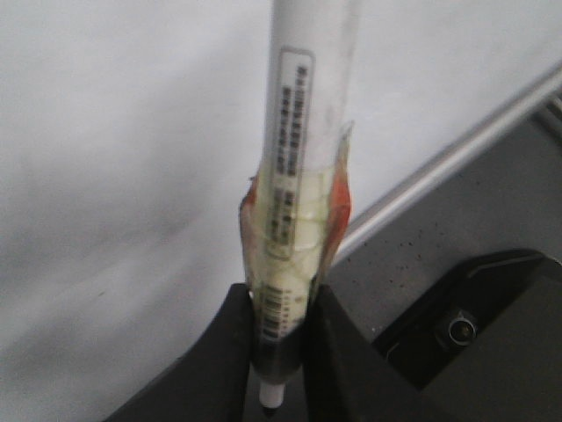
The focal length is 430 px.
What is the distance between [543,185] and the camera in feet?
3.60

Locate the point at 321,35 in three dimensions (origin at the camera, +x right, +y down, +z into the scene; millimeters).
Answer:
(7, -25, 70)

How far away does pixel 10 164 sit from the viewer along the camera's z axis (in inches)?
5.35

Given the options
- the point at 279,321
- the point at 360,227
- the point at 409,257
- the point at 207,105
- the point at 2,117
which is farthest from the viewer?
the point at 409,257

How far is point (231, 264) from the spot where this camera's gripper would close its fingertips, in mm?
97

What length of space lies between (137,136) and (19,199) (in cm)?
4.2

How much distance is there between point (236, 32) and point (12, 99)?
0.07 m

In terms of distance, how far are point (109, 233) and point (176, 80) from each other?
64 mm

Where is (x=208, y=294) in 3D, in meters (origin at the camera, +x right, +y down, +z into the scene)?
(-0.036, 0.049, 0.213)

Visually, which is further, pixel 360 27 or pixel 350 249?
pixel 350 249

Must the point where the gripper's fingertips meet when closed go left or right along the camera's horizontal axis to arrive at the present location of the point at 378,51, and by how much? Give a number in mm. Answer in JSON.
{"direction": "right", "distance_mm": 41}

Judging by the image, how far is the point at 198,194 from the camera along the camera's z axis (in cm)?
17.8

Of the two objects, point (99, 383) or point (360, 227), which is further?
point (360, 227)

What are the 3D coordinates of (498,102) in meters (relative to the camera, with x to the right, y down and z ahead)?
(0.121, -0.051, 0.244)

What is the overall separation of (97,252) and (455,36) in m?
0.18

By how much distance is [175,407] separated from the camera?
0.06m

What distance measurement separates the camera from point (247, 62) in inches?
6.18

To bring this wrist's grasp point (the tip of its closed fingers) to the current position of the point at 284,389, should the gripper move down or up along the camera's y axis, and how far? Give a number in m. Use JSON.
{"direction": "down", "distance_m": 0.051}

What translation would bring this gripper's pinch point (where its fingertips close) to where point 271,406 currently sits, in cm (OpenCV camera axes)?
(-0.2, 2.7, 0.7)

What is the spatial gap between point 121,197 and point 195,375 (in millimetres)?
103

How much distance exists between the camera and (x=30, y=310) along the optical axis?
16.7cm

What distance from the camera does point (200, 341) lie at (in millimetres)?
84

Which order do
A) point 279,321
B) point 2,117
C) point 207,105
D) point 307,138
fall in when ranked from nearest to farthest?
point 307,138 → point 279,321 → point 2,117 → point 207,105

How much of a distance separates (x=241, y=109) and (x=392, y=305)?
97.5 centimetres

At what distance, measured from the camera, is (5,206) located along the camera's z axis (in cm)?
14.2

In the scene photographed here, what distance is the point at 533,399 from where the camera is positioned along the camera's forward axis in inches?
24.62

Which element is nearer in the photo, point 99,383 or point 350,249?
point 99,383
